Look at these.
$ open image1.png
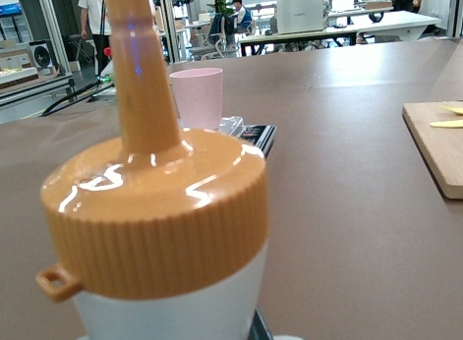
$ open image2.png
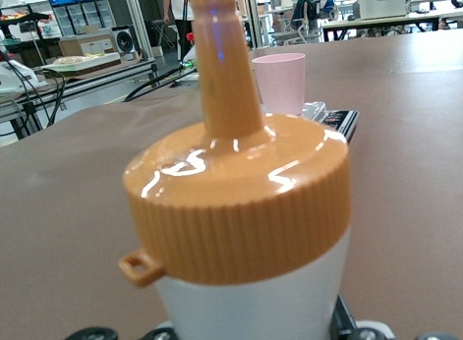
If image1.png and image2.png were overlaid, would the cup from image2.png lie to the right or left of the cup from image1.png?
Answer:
right
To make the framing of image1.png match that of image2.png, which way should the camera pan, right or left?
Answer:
left
